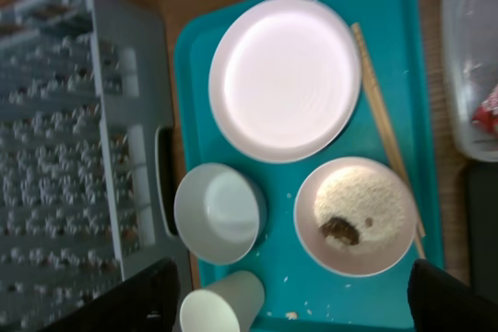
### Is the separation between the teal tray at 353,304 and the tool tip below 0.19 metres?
No

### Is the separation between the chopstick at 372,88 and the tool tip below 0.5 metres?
Yes

